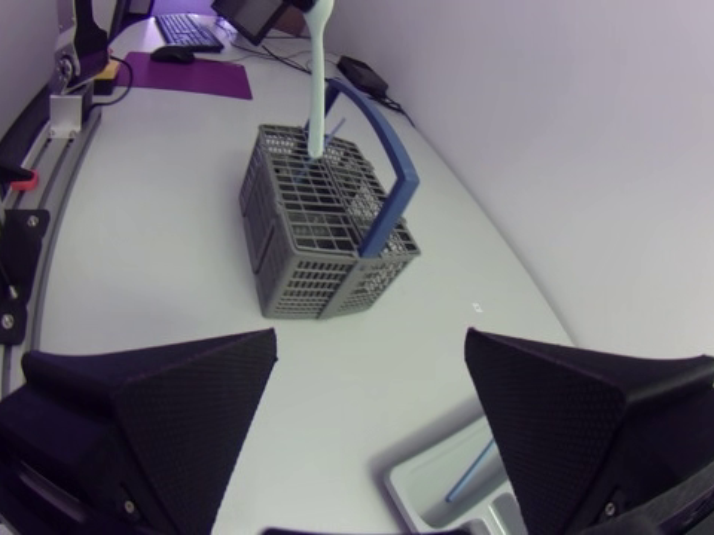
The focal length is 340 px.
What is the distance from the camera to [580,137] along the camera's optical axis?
1.945 feet

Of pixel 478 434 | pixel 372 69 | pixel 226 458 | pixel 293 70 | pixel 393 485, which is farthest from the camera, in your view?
pixel 372 69

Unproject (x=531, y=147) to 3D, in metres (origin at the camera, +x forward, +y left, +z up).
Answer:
(0.705, -0.423, 0.288)

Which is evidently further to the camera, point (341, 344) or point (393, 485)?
point (341, 344)

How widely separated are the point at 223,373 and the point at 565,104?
845mm

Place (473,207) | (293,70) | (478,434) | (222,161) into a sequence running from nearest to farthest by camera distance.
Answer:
1. (478,434)
2. (222,161)
3. (473,207)
4. (293,70)

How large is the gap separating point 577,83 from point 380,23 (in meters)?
0.97

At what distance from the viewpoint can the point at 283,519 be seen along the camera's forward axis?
23.0 cm

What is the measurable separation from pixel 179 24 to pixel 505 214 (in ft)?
4.06

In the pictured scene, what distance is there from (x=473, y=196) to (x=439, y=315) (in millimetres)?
498

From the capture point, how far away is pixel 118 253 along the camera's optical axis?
1.043 feet

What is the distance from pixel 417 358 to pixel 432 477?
0.514ft

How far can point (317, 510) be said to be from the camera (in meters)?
0.25

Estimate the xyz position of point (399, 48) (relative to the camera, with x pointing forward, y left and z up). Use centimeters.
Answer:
(108.6, -15.3, 83.4)

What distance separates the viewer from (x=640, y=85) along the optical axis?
17.44 inches

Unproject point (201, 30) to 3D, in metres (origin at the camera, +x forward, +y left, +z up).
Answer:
(0.845, 0.541, 0.788)

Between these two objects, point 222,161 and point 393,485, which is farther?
point 222,161

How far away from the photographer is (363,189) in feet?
1.28

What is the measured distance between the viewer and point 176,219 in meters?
0.39

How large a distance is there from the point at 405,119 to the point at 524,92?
45.4 cm

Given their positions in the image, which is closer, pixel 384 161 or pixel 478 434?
pixel 478 434

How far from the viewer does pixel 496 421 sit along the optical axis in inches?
3.31

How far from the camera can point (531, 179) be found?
0.72m
